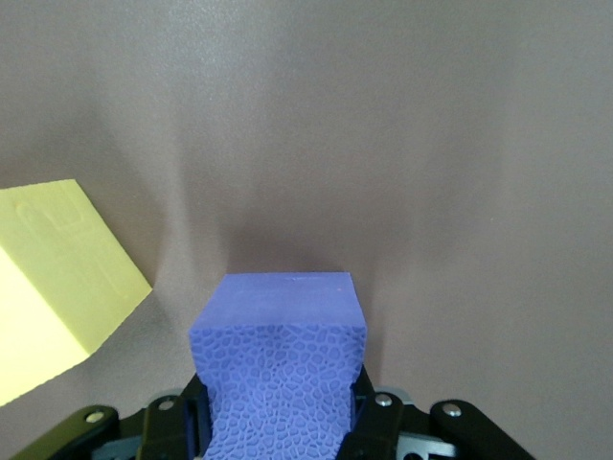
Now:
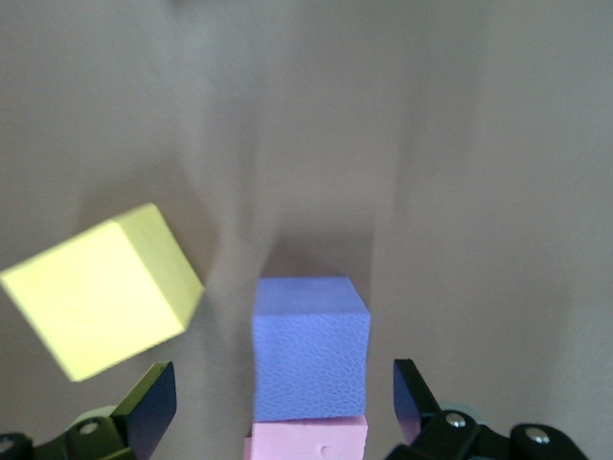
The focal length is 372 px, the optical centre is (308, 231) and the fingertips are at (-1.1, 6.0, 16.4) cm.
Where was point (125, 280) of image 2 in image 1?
out of view
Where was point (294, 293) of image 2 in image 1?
[265, 293]
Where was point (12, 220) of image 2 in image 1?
out of view
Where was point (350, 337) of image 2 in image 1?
[332, 360]
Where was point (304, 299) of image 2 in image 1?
[275, 301]
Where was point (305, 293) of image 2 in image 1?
[280, 294]
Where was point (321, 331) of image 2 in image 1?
[290, 348]
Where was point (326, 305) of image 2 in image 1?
[303, 310]
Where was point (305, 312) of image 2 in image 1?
[268, 320]
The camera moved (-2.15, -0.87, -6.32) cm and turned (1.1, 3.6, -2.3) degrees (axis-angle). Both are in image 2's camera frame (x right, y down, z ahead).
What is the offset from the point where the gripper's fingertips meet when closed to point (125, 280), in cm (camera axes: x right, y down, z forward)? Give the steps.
Match in image 1: out of view, so can't triangulate
Depth by eye ≈ 17.3 cm
Right of the camera = (x - centre x) · depth / focal length = (125 - 308) · 17.3 / 372 = -8.5 cm
Down from the camera = (y - centre y) · depth / focal length = (280 - 231) · 17.3 / 372 = 2.3 cm
From the fingertips = (right, down, depth) - fingertips = (-8.5, 2.3, 17.3) - (-1.1, 6.0, 16.4) = (-7.4, -3.7, 0.9) cm
Between the fingers? no
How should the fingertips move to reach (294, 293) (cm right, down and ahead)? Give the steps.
Match in image 1: (265, 293)
Lens distortion: small
With the camera's turn undone = (265, 293) rotated by (-1.1, -3.6, 2.3) degrees = (238, 299)
Parallax in x = 238 - 294 = -56 px
Pixels from centre = 238 - 308 = -70 px
Depth = (focal length · move right - pixels from centre · move ahead) / parallax = (372 · (-2.15) - (-70) · (-6.32)) / (-56) = (-799.8 - 442.4) / (-56) = -1242.2 / (-56) = 22.2 cm
Right of the camera = (x - centre x) · depth / focal length = (294 - 308) · 22.2 / 372 = -0.8 cm
Down from the camera = (y - centre y) · depth / focal length = (293 - 231) · 22.2 / 372 = 3.7 cm
From the fingertips = (right, down, depth) - fingertips = (-0.8, 3.7, 22.2) - (-1.1, 6.0, 16.4) = (0.3, -2.3, 5.8) cm
Between the fingers? no
